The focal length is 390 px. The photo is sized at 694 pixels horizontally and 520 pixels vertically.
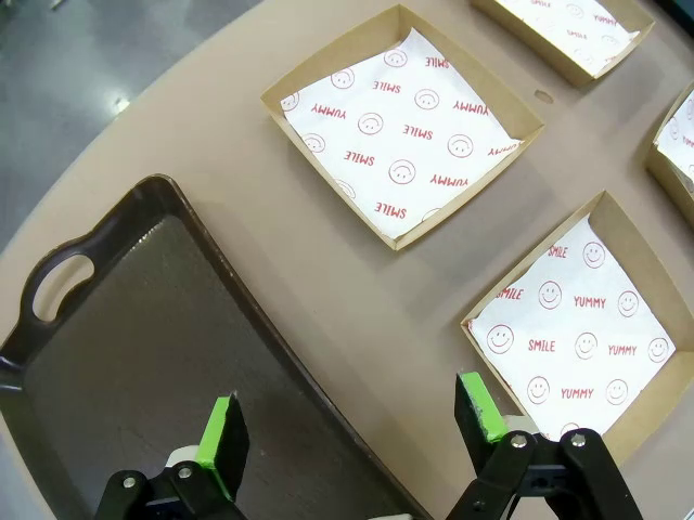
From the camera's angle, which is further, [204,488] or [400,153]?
[400,153]

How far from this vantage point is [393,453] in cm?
22.9

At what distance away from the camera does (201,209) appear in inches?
10.65

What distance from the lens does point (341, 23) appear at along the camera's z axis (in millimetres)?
283

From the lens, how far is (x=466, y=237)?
0.803ft

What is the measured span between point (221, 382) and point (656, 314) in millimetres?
310

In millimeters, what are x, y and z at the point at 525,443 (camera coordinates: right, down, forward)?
(46, 46, 87)

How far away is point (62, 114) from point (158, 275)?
1163mm

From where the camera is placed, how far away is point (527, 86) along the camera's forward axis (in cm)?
25.6

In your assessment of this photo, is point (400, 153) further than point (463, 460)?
Yes

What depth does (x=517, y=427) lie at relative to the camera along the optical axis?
0.320 feet

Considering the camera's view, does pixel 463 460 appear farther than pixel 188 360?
No

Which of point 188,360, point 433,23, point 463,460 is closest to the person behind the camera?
point 463,460

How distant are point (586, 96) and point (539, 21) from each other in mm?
80

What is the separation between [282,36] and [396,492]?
0.353 meters

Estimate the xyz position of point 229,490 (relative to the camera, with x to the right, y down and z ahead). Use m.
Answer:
(-0.033, 0.063, 0.094)

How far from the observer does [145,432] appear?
0.247 m

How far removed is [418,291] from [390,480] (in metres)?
0.118

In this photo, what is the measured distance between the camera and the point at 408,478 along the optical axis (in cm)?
22.5

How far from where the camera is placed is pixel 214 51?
0.295 m

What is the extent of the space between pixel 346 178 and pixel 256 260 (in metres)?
0.082

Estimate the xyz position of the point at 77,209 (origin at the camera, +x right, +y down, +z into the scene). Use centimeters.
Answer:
(-23.7, -4.9, 28.8)

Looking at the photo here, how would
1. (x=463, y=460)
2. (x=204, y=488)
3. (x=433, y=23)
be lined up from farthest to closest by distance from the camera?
(x=433, y=23), (x=463, y=460), (x=204, y=488)
